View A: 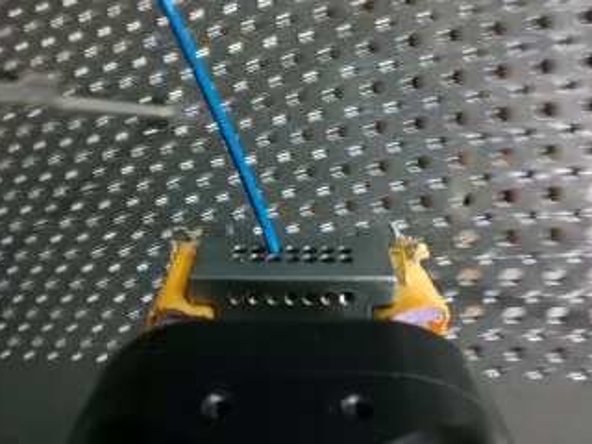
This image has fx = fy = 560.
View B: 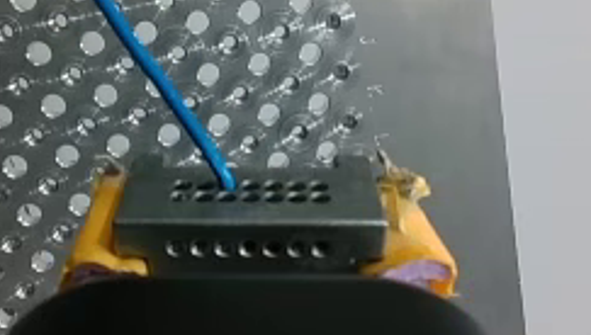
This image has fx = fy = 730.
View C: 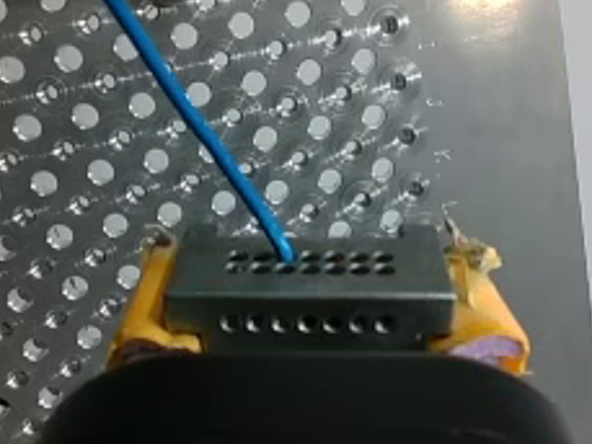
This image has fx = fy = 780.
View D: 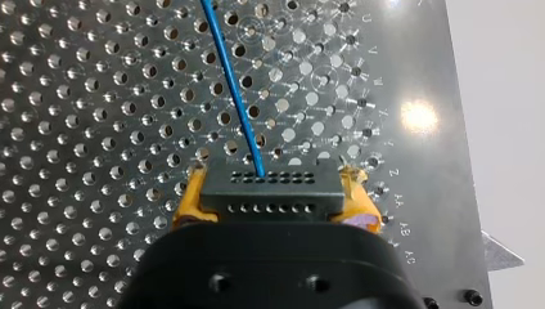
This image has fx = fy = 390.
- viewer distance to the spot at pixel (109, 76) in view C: 0.27 metres
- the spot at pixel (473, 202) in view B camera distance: 0.34 metres
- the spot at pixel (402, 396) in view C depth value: 0.08 metres
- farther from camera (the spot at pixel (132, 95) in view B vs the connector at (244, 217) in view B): the spot at pixel (132, 95) in view B
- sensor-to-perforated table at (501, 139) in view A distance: 0.28 metres
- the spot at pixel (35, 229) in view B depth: 0.28 metres
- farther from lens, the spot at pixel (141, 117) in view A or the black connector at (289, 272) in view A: the spot at pixel (141, 117) in view A
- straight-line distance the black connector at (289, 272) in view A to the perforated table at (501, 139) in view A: 0.20 metres
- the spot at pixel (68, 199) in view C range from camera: 0.28 metres
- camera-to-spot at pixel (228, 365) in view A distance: 0.08 metres
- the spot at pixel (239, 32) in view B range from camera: 0.30 metres
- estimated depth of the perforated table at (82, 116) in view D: 0.27 metres
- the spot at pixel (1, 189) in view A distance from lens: 0.37 metres
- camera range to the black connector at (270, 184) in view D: 0.11 metres
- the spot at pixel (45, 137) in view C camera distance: 0.27 metres
